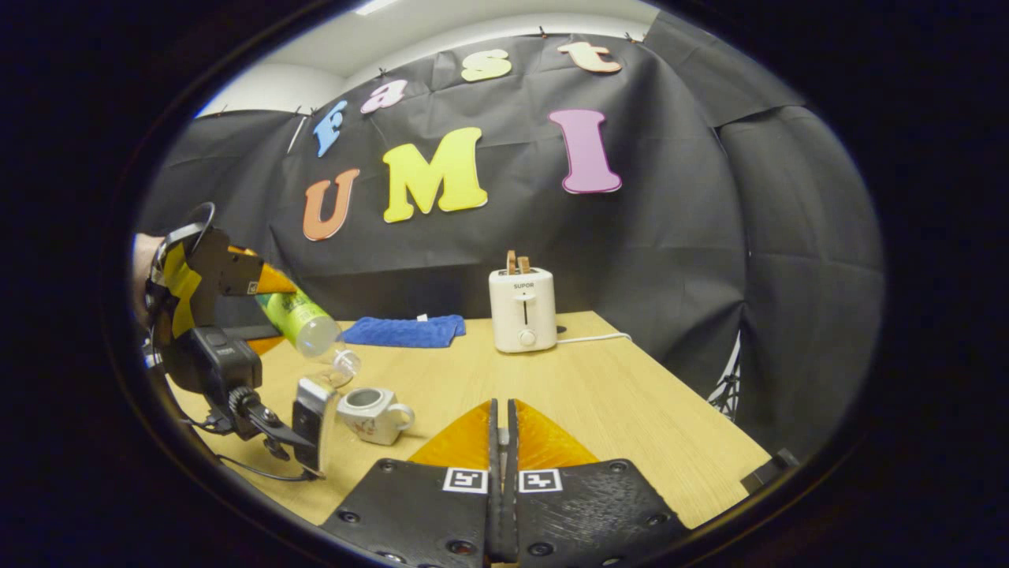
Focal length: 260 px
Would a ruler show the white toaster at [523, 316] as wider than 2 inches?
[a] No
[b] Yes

[b]

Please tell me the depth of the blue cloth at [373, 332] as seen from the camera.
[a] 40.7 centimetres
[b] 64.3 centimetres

[b]

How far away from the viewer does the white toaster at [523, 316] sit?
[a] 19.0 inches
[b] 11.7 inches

[a]

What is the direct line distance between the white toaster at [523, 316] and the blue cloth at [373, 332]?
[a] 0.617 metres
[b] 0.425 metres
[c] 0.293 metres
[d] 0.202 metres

[b]

